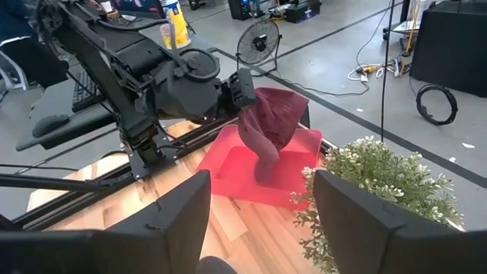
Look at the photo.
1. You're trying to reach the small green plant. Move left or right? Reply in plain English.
To line up with the small green plant, the gripper must shift right.
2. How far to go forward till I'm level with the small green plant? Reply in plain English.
The remaining forward travel before the fingers are even with the small green plant is 0.176 metres.
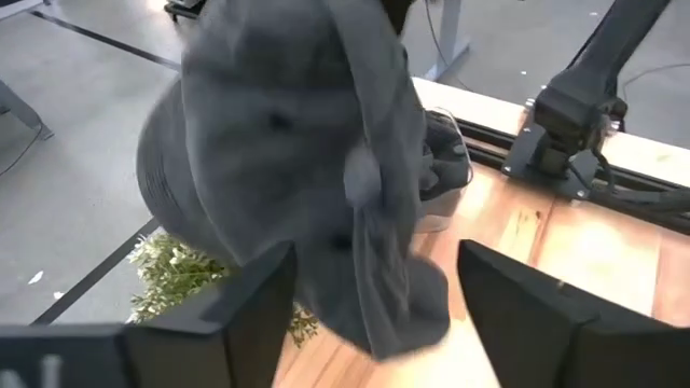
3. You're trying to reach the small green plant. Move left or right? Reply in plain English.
To line up with the small green plant, the gripper must shift left.
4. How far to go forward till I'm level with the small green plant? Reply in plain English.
The remaining forward travel before the fingers are even with the small green plant is 0.153 metres.
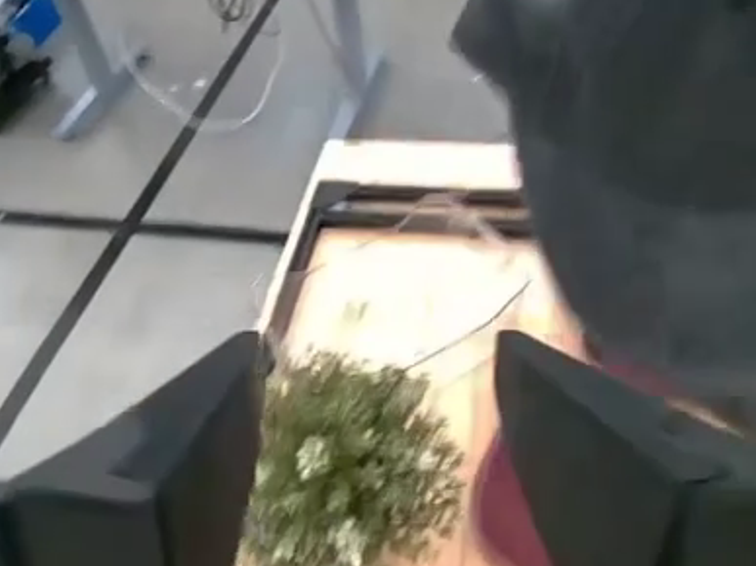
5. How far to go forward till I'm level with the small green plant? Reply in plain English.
The remaining forward travel before the fingers are even with the small green plant is 0.245 metres.
